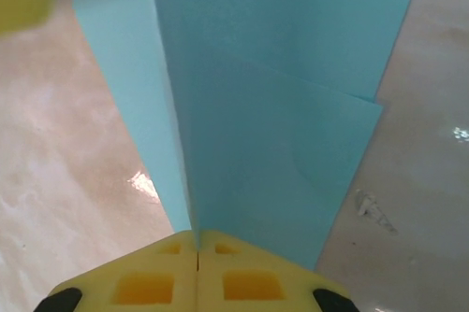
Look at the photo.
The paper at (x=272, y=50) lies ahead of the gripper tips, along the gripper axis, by 1.0 inches.
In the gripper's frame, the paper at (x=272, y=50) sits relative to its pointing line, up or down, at 1.8 inches up.
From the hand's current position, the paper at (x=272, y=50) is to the right.
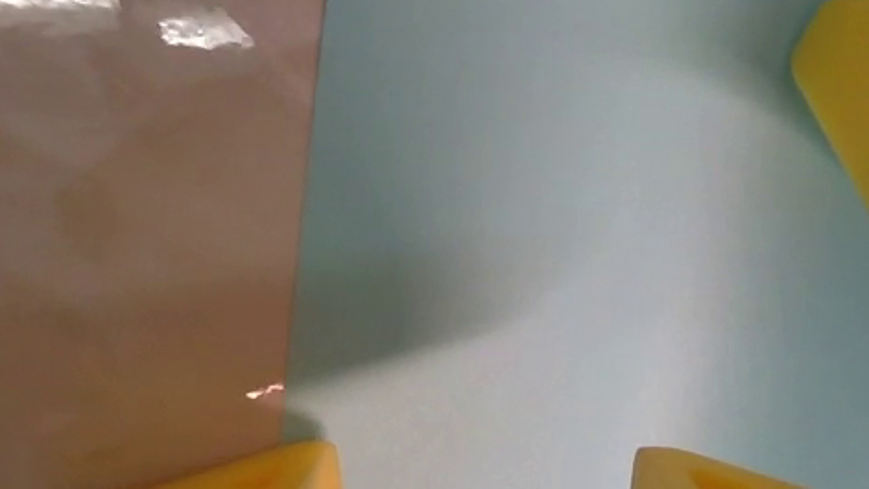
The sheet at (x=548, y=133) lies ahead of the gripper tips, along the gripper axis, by 1.2 inches.
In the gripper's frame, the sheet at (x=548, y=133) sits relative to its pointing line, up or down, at 1.4 inches up.
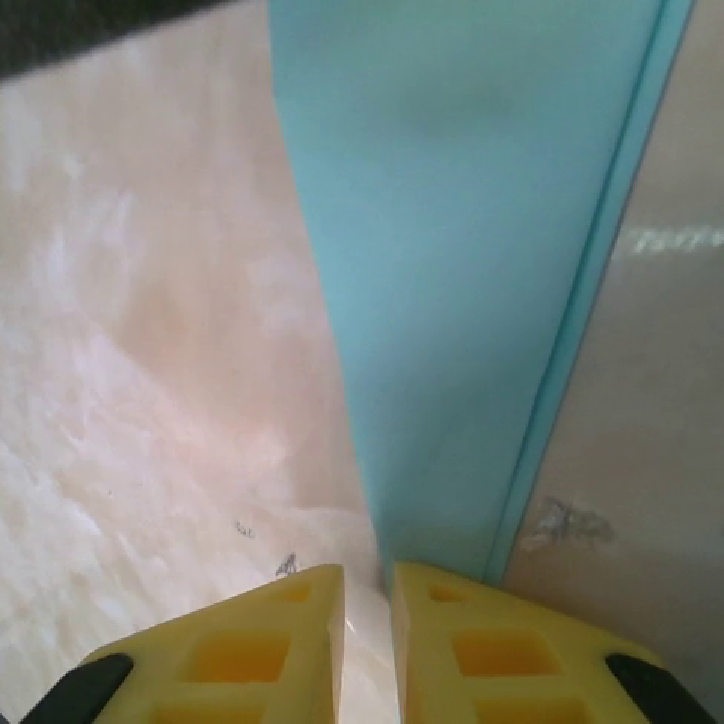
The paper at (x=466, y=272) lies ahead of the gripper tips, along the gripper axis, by 0.3 inches.
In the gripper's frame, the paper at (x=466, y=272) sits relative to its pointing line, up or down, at 2.0 inches up.
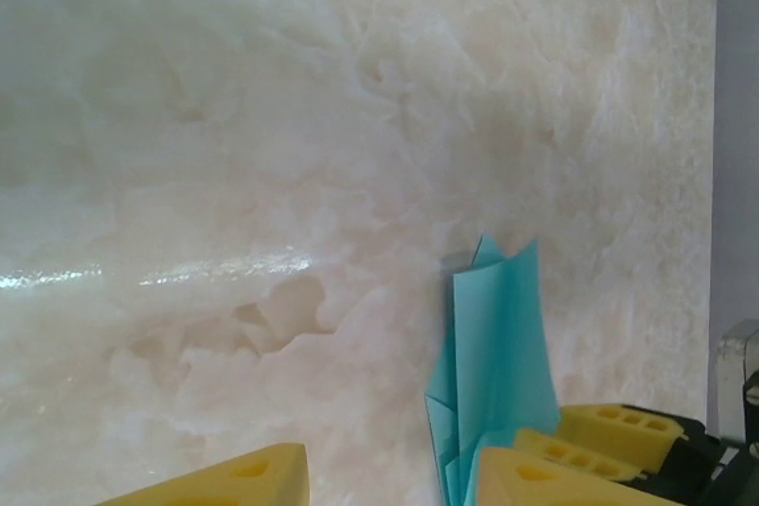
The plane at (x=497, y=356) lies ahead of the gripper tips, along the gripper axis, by 7.1 inches.
